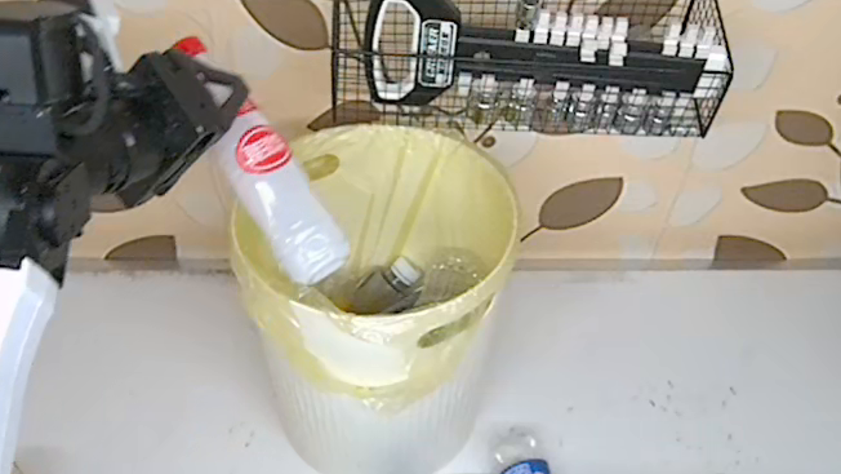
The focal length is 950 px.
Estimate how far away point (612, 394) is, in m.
1.089
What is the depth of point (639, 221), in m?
1.211
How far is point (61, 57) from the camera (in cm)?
53.8
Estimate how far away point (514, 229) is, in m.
0.848
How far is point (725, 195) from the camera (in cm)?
117.8
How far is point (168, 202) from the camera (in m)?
1.186
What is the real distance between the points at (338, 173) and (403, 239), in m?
0.109
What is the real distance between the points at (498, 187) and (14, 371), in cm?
53.4
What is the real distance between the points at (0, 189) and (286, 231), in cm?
24.0
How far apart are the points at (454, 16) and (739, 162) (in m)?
0.476
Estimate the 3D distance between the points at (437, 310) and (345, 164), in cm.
25.6
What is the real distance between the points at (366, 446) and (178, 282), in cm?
37.0
